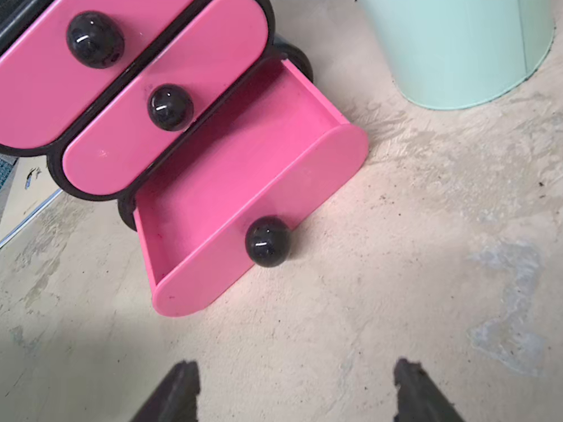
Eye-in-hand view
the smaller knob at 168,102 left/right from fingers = left: 8.7 cm
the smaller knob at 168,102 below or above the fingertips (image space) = above
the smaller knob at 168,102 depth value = 25.4 cm
